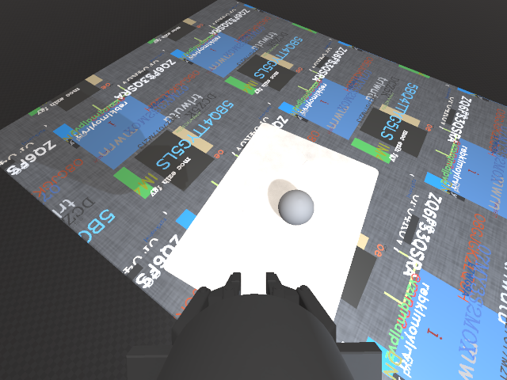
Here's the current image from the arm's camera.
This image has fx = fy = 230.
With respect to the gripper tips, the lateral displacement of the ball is 63 mm to the right.
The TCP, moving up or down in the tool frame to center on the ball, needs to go 33 mm up.
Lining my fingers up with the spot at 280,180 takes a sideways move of 50 mm to the right.
